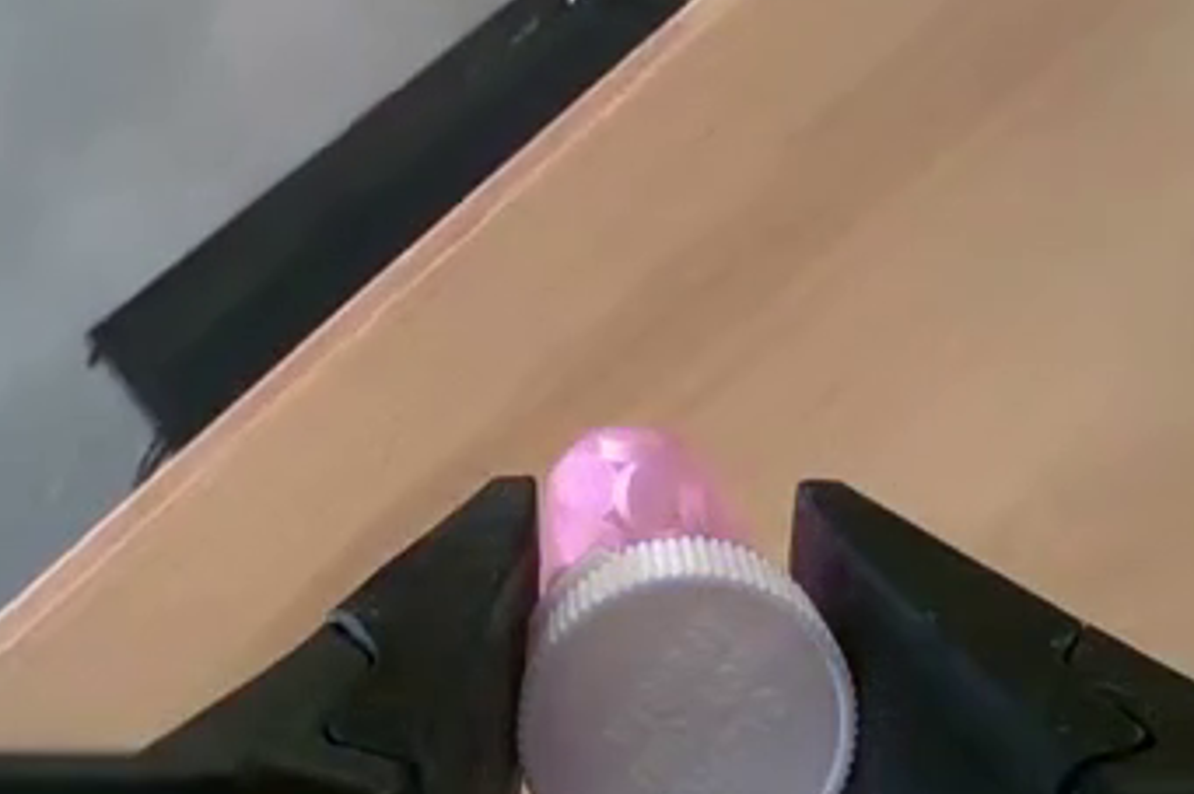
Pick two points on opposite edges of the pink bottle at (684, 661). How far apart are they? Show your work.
True size ≈ 2.4 cm
Edges: (529, 645), (849, 678)
Apparent size = sqrt((849 - 529)^2 + (678 - 645)^2) = 322 px
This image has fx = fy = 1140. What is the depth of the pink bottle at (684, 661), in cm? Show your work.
Distance from the camera = focal length * true size / apparent size = 1140 * 2.4 / 322 = 8.5 cm
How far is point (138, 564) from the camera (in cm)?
22.5
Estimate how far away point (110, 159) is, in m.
1.252
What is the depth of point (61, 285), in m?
1.227
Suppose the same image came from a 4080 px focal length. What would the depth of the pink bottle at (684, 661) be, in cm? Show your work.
Distance from the camera = focal length * true size / apparent size = 4080 * 2.4 / 322 = 30.4 cm
